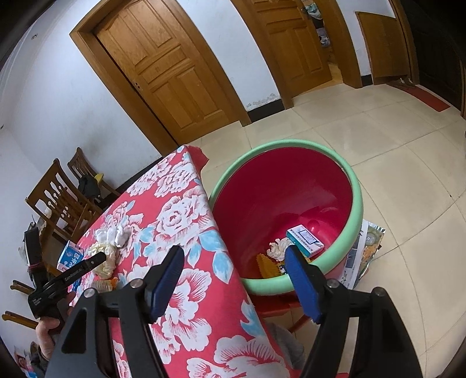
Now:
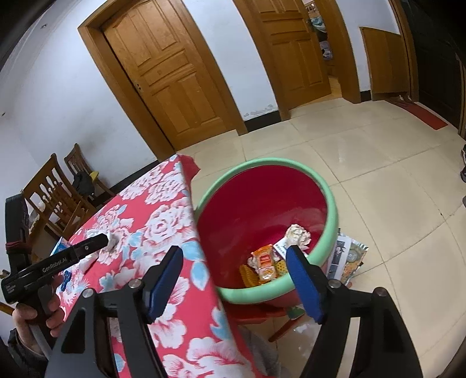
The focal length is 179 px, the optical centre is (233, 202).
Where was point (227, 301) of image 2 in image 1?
[253, 293]
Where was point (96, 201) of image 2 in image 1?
[103, 203]
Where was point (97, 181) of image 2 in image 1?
[102, 183]
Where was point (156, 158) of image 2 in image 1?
[160, 155]
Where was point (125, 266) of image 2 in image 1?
[137, 263]
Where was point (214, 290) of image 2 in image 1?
[240, 281]
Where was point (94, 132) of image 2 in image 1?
[96, 135]
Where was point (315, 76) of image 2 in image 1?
[315, 63]
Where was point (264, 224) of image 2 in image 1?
[279, 211]
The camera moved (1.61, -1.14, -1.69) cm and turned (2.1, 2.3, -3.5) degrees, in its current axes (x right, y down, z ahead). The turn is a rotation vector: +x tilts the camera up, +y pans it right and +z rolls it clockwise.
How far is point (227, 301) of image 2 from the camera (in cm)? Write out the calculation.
Same point in image 1: (253, 293)
Lens distortion: too large to triangulate
Depth ~ 18.1 cm
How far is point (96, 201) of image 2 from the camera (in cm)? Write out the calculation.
Same point in image 1: (103, 203)
Lens distortion: too large to triangulate
Depth ~ 200.2 cm
